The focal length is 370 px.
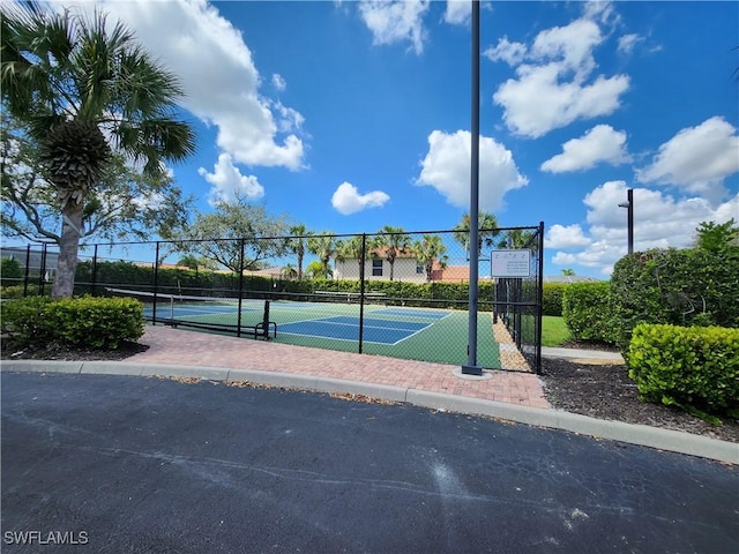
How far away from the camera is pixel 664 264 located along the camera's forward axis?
5297mm

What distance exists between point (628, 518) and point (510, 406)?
1934 mm

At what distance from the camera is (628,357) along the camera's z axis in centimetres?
507

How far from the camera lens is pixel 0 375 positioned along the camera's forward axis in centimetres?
571

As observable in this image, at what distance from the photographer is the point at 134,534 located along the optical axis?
2.24 meters

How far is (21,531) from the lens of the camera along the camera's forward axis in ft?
7.39

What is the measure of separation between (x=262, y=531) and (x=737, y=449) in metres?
4.25

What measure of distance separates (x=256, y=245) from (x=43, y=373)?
22754 mm

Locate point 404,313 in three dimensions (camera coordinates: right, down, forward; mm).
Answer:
(2063, 2130, 21453)

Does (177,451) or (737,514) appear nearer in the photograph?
(737,514)

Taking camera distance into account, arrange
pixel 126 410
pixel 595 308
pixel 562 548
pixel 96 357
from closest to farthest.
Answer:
1. pixel 562 548
2. pixel 126 410
3. pixel 96 357
4. pixel 595 308

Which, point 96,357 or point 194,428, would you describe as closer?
point 194,428

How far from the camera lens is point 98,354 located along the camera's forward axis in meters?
6.57

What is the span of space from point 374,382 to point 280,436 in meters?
1.93

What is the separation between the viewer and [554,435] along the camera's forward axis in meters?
3.92

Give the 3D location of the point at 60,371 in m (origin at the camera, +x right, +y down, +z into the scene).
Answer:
(-5.06, 1.54, 6.00)

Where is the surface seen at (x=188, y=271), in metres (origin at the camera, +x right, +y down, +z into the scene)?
(-10.72, -0.31, 21.73)

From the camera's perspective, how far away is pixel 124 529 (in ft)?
7.50

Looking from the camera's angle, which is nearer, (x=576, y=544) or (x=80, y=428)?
(x=576, y=544)

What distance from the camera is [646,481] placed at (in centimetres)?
300

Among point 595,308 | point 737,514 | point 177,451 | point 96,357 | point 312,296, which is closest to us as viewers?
point 737,514

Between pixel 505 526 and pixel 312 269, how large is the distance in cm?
4364

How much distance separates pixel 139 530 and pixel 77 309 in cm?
599
